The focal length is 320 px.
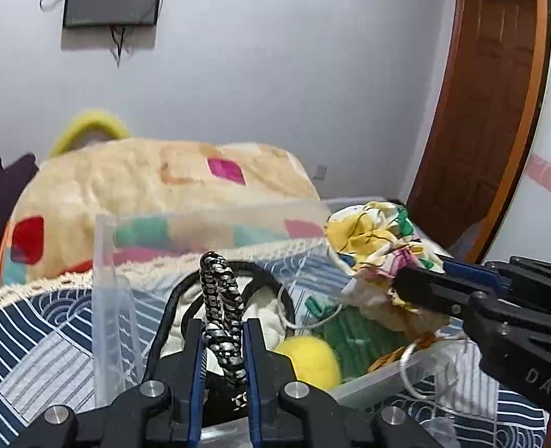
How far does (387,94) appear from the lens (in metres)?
1.812

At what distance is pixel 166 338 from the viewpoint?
0.596 feet

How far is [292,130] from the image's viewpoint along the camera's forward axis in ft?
5.478

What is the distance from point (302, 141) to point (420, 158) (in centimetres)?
102.9

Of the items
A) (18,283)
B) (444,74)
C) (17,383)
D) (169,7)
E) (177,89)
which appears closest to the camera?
(17,383)

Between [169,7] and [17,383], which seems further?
[169,7]

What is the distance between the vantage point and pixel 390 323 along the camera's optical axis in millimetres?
175

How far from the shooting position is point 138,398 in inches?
2.56

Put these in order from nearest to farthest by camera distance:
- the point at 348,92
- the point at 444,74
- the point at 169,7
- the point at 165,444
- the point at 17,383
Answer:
the point at 165,444
the point at 17,383
the point at 169,7
the point at 348,92
the point at 444,74

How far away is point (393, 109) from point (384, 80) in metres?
0.221

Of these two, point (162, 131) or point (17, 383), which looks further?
point (162, 131)

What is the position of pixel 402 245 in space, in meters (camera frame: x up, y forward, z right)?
(-0.010, 0.157, 0.067)

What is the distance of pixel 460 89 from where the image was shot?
5.685ft

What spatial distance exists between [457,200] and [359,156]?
73.4 cm

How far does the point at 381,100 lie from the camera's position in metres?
1.821

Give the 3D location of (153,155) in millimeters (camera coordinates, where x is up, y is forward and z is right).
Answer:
(157, 656, -267)

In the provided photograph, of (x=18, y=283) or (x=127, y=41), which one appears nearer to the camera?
(x=18, y=283)

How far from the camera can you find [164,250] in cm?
22.7

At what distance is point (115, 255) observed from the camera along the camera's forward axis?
21.1cm

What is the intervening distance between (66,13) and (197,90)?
70.7 cm

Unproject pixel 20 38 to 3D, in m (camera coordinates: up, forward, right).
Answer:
(0.819, 0.812, -0.999)

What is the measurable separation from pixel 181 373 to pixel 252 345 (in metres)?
0.027

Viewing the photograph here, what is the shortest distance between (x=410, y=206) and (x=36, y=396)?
2457 millimetres
